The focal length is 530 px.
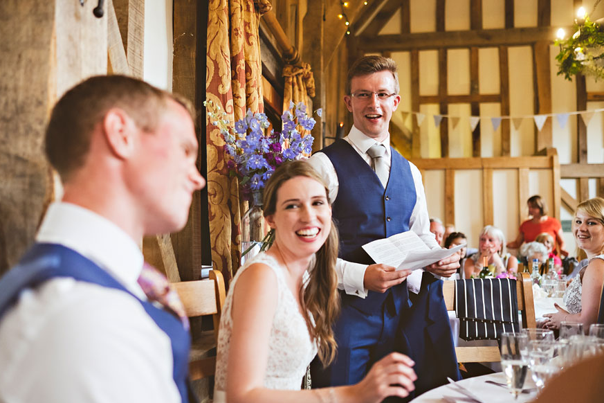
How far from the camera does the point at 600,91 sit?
8.24 meters

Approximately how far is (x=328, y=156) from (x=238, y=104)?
31.9 inches

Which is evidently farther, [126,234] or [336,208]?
[336,208]

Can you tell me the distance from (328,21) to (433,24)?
12.4 ft

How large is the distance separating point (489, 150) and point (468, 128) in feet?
1.62

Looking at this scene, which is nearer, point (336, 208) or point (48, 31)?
point (48, 31)

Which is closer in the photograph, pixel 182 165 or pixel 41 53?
pixel 182 165

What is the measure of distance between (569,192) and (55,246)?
8.74 m

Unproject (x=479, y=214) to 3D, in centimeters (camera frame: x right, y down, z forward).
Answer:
(281, 20, 831)

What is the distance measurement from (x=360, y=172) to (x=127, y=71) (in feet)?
2.81

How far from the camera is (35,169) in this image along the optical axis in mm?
1004

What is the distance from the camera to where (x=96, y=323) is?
523 millimetres

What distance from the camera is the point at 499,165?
26.8 ft

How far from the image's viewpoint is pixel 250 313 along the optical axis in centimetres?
120

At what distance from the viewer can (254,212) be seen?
91.2 inches

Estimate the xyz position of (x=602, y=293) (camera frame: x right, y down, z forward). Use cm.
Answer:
(125, 38, 218)

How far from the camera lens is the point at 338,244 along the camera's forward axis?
1758mm

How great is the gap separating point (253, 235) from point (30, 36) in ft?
4.60

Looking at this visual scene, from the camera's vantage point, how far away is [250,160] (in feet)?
7.08

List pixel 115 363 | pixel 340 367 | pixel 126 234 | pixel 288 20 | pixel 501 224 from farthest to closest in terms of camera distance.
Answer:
pixel 501 224 → pixel 288 20 → pixel 340 367 → pixel 126 234 → pixel 115 363

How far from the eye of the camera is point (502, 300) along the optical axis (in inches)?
79.7

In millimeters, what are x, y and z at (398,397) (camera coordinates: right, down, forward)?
(319, 651, 1743)

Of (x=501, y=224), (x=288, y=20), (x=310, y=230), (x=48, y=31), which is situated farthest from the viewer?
(x=501, y=224)
